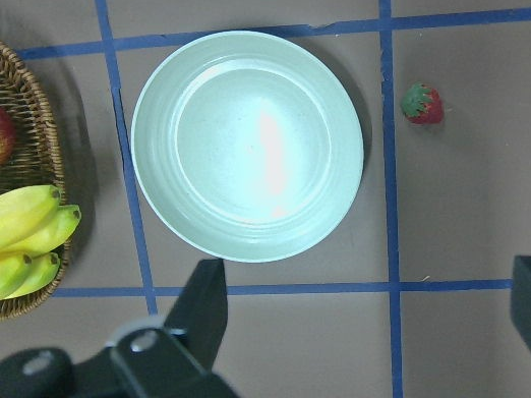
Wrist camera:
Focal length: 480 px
- If a hook dragged the basket at pixel (35, 163) horizontally until it lined up with the picture's centre, would it move left or right?
= right
- Cropping away the half of the image without the part of the basket at pixel (35, 163), which half would be kept, left or right?
= left
